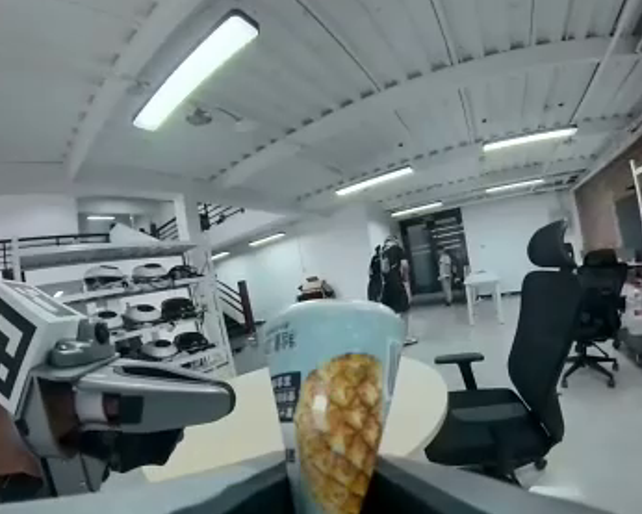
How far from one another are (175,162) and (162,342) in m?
2.042

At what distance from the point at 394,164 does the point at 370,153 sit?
0.702 metres

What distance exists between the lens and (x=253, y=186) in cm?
429.5

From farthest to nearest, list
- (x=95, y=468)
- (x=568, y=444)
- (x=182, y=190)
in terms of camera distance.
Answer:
(x=182, y=190) > (x=568, y=444) > (x=95, y=468)

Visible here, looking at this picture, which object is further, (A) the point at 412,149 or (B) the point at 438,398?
(A) the point at 412,149

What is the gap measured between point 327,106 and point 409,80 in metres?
0.815

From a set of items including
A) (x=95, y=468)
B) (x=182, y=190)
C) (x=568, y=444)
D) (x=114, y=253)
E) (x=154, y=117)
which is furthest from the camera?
(x=182, y=190)

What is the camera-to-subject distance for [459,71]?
7.122 feet

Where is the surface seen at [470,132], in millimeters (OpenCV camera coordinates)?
(1991, -1773, 3500)

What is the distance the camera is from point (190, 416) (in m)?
0.150

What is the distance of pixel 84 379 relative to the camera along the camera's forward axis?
13.1 cm

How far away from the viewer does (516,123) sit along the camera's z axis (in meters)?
3.223

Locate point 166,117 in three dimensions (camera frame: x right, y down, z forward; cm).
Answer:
(-107.5, -100.4, 180.8)

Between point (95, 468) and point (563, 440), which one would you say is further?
point (563, 440)

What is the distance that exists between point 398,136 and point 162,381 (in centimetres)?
388.7

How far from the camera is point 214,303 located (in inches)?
121.00

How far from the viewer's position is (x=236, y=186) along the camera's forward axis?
4.232 m

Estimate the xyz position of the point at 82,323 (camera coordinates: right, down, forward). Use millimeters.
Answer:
(-174, 40, 166)

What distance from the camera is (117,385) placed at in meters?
0.136

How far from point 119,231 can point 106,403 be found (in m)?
8.297

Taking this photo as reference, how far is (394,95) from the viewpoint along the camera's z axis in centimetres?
251.0

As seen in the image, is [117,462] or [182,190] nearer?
[117,462]

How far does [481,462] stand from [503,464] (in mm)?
96
